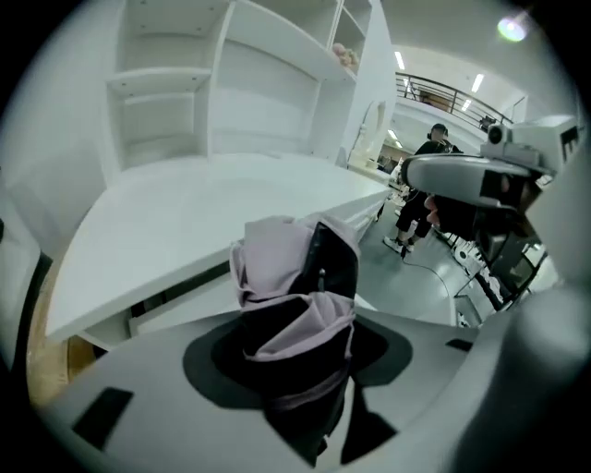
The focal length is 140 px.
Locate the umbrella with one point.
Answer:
(294,278)

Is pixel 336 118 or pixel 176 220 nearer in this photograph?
pixel 176 220

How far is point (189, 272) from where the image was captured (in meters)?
0.10

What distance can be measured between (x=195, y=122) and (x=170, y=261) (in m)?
0.56

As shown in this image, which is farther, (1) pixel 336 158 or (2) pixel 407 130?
(2) pixel 407 130

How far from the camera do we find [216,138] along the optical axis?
0.48m

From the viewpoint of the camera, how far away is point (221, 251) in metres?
0.12

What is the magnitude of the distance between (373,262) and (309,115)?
4.573ft

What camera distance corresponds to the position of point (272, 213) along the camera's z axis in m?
0.18

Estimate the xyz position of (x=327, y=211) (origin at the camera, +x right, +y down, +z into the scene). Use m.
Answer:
(0.052, -0.042, 0.230)

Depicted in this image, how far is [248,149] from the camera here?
1.979 ft

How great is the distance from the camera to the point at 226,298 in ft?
0.78

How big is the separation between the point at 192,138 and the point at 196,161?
0.20 metres

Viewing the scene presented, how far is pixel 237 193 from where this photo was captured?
21.1 centimetres

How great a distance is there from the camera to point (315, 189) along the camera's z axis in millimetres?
297

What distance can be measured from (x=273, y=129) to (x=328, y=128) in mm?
335

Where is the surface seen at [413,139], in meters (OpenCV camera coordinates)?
(3.882, -3.203, 3.269)

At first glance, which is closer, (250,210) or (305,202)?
(250,210)
